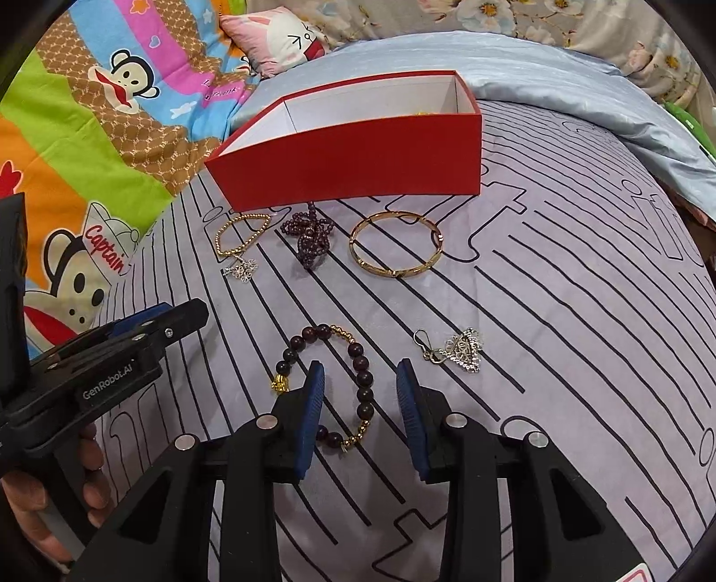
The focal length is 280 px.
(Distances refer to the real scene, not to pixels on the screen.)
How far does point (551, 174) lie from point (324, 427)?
0.257 meters

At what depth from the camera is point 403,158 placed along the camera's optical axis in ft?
0.561

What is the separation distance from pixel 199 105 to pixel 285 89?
200 mm

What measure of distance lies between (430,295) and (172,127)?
22.77 inches

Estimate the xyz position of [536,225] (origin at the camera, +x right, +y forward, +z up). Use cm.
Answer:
(12.0, 15.6, 5.1)

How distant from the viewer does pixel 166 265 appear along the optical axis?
0.771ft

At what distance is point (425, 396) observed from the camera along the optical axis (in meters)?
0.093

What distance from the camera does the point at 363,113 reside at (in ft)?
0.967

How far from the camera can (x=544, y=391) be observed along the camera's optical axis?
0.105 m

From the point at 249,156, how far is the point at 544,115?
0.369 m

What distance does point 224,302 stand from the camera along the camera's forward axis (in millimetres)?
184

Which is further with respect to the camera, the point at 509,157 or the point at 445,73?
the point at 445,73

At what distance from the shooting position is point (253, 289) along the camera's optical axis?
184 mm

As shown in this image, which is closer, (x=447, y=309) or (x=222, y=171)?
(x=447, y=309)

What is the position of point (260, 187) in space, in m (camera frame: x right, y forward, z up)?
(-0.086, 0.215, 0.098)

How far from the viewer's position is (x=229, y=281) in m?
0.194

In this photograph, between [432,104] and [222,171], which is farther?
[432,104]
